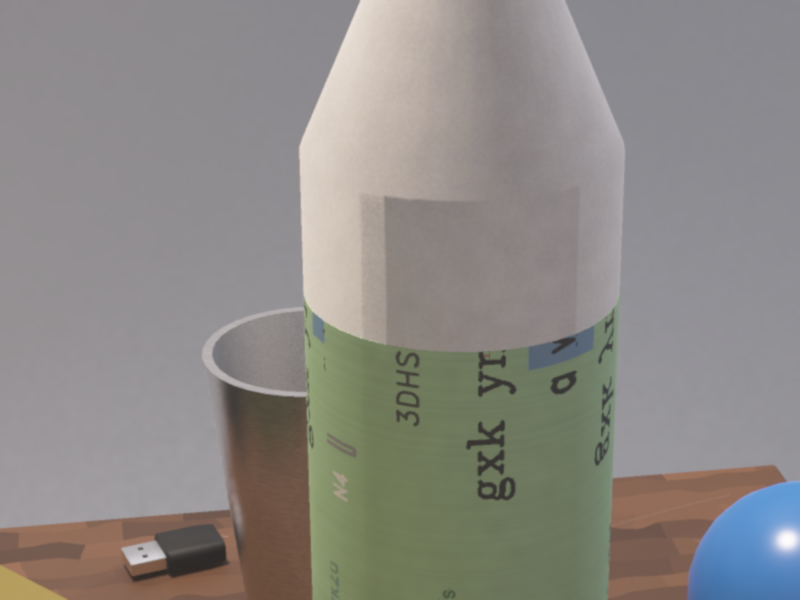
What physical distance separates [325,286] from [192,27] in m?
3.339

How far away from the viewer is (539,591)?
1.504ft

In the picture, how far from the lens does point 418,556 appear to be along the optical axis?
0.451 meters

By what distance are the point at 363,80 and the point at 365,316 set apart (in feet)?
0.174

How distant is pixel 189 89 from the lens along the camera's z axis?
3336mm

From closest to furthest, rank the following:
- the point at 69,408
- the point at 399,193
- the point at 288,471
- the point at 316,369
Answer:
the point at 399,193 → the point at 316,369 → the point at 288,471 → the point at 69,408

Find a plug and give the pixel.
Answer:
[177, 551]

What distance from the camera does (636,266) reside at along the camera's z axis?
2568mm

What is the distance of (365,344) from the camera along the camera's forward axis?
436 mm

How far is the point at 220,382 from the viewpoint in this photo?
1.861 ft

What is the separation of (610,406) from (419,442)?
52 mm

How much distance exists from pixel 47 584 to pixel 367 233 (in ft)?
0.822

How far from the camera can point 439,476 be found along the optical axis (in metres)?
0.442

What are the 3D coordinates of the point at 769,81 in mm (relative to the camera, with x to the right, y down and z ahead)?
(645, -381, 3352)

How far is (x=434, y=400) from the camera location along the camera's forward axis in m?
0.434

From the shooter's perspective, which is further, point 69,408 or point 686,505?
point 69,408

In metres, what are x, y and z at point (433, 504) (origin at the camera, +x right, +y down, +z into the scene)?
(0.008, 0.047, 0.445)

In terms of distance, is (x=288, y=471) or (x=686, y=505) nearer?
(x=288, y=471)
